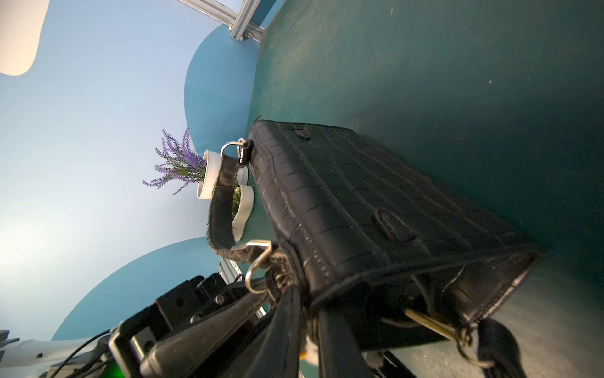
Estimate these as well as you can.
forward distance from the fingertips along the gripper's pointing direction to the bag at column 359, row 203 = 44 mm
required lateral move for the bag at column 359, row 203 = Right
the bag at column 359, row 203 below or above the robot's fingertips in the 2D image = Above
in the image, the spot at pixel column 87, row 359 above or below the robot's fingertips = Below
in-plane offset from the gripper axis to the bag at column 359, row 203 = Right: 33 mm; up: 23 mm
